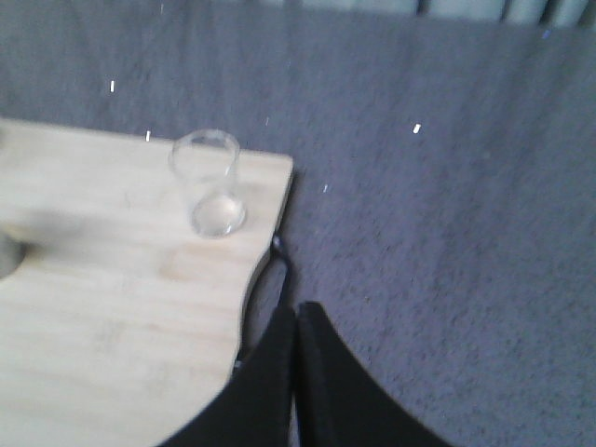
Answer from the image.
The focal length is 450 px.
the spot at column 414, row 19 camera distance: 62.9 cm
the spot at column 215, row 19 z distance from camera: 62.0 cm
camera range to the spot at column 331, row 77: 53.3 cm
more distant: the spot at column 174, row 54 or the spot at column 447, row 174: The spot at column 174, row 54
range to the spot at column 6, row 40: 57.1 cm
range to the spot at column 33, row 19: 60.8 cm
